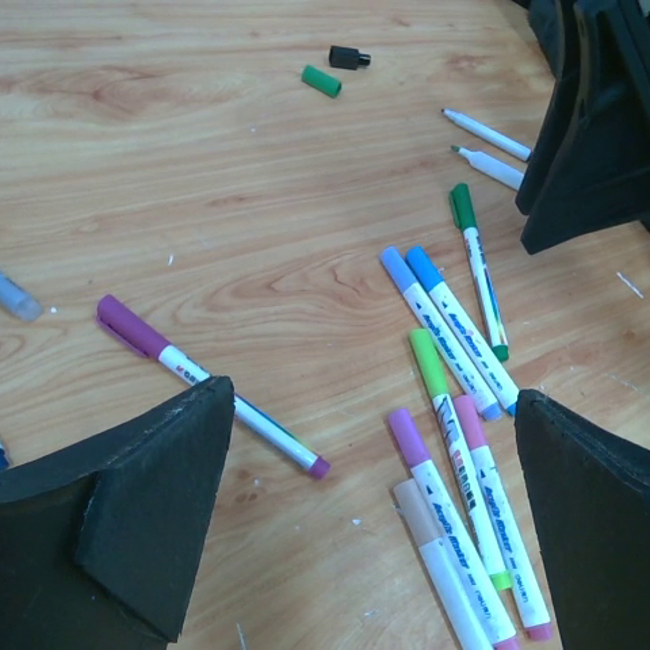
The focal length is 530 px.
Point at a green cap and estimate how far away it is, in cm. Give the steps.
Position in the image: (419, 337)
Endpoints: (417, 329), (440, 394)
Apparent size = √((440 - 417)² + (394 - 329)²) = 69 px
Real size ≈ 4.0 cm
Depth = focal length × real size / apparent size = 530 × 4.0 / 69 = 30.7 cm
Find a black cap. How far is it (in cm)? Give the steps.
Position in the image: (341, 57)
Endpoints: (329, 56), (370, 61)
Apparent size = √((370 - 329)² + (61 - 56)²) = 41 px
Real size ≈ 3.5 cm
Depth = focal length × real size / apparent size = 530 × 3.5 / 41 = 45.2 cm
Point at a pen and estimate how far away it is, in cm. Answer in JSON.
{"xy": [462, 202], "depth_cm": 37.5}
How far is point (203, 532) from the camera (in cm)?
12.6
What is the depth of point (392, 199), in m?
0.371
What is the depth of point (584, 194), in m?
0.260
